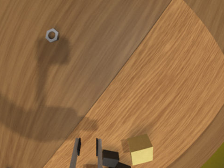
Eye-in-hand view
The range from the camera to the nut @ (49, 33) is 14cm.
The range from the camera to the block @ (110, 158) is 18cm.
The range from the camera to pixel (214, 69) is 18cm.
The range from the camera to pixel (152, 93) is 18cm.
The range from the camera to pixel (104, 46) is 16cm.
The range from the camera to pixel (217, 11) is 15cm.
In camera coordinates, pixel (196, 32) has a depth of 16cm.
